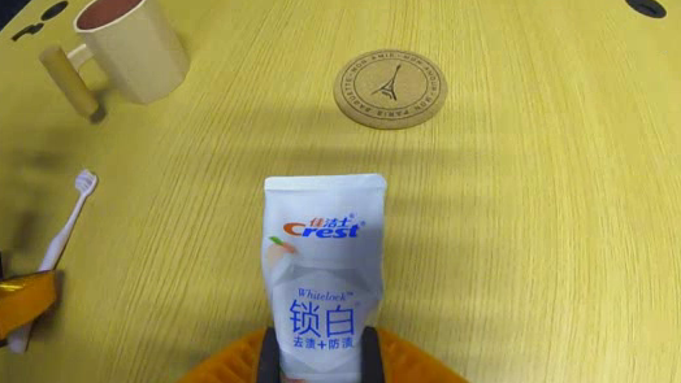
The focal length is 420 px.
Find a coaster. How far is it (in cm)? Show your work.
Pixel: (393, 87)
Edge pixels: (334, 89), (445, 89)
Size in pixels = 445 - 334 = 111 px
Real size ≈ 9.2 cm
Distance = focal length × real size / size in pixels = 420 × 9.2 / 111 = 34.8 cm
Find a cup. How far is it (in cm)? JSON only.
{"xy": [121, 25], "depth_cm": 29.1}
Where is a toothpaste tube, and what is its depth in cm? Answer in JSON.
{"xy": [322, 210], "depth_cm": 13.4}
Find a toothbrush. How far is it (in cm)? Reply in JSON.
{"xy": [86, 178], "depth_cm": 31.2}
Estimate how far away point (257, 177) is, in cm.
30.3
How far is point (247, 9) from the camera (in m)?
0.443
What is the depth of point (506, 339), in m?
0.207
